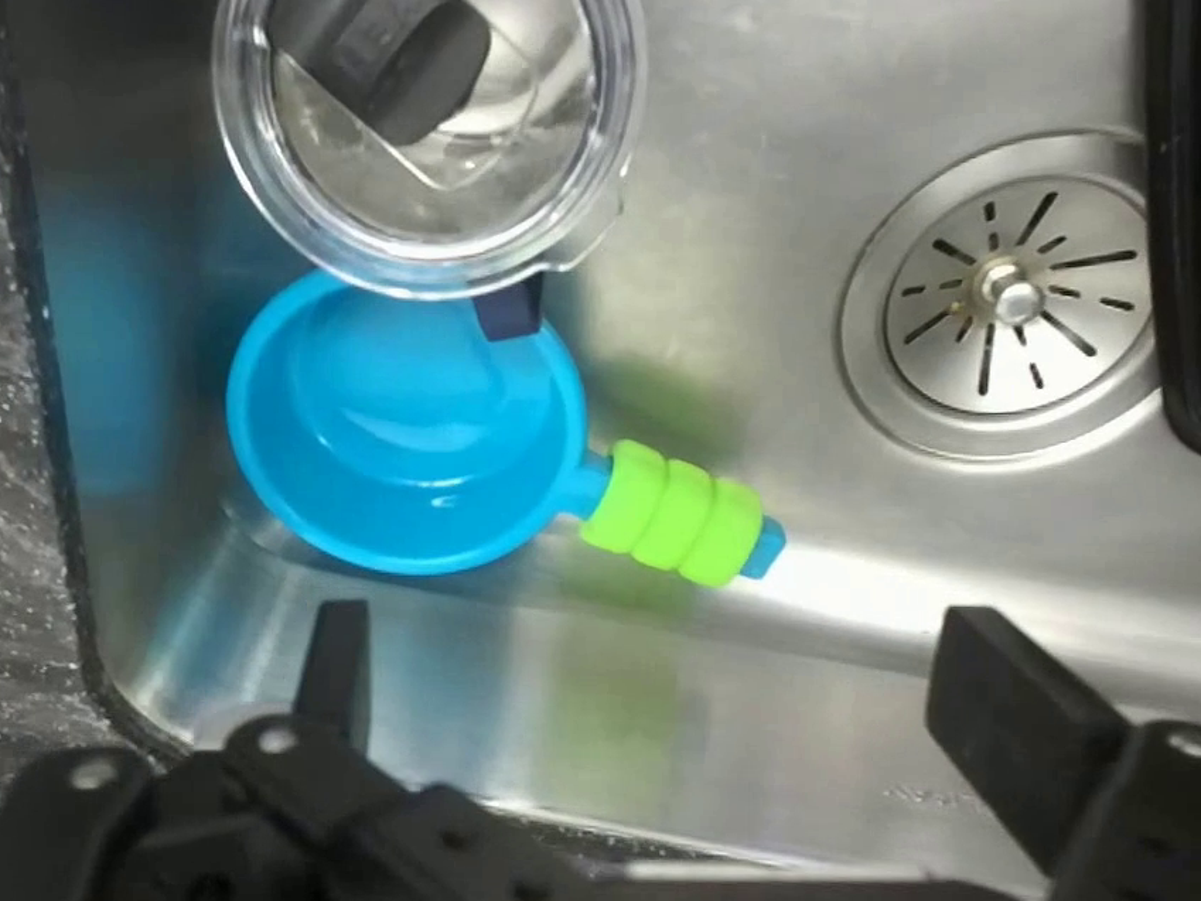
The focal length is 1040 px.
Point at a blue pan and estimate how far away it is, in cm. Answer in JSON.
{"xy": [409, 423], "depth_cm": 38.9}
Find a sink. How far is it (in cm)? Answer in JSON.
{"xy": [719, 723], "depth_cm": 37.7}
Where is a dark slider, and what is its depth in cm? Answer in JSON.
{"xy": [388, 64], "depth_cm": 21.4}
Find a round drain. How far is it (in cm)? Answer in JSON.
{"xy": [1003, 304], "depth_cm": 34.6}
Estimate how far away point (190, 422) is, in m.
0.352
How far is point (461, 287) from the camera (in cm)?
23.5
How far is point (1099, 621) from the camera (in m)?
0.410
